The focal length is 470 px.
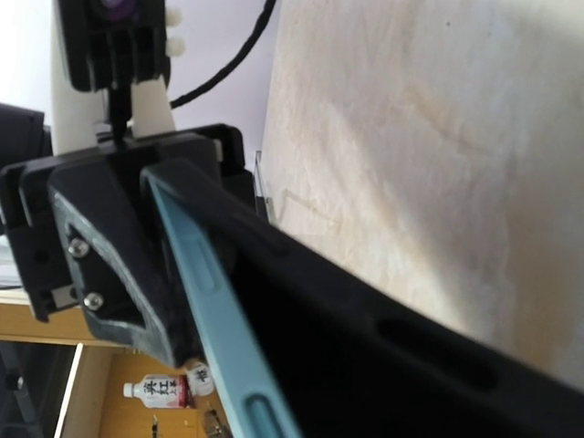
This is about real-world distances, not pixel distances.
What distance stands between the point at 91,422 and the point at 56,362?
978mm

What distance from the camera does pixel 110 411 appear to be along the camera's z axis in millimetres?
5603

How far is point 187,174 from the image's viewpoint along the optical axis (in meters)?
0.118

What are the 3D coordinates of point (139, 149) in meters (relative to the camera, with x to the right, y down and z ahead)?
(-0.052, -0.025, 0.159)

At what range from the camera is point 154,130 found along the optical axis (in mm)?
184

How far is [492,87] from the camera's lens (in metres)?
0.128

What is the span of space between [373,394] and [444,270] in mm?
97

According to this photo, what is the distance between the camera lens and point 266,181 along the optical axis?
23.32 inches

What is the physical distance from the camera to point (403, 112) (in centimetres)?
19.1

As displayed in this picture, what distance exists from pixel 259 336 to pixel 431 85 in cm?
12.6

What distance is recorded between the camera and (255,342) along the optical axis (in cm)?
7.0

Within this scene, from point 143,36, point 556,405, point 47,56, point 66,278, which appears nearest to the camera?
point 556,405

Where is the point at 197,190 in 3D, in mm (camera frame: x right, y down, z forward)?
(-22, -7, 110)

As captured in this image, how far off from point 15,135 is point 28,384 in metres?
4.948

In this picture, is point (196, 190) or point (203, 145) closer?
point (196, 190)

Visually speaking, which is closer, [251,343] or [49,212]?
[251,343]

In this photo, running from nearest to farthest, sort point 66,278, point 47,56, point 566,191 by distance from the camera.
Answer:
1. point 566,191
2. point 66,278
3. point 47,56

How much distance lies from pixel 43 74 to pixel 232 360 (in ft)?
2.224

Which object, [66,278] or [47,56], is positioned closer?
[66,278]

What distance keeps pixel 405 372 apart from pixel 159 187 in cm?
7.8

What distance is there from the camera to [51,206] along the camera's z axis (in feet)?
0.499

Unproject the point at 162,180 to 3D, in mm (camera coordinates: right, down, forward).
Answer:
(-32, -10, 115)

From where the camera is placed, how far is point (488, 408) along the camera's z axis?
5.6cm
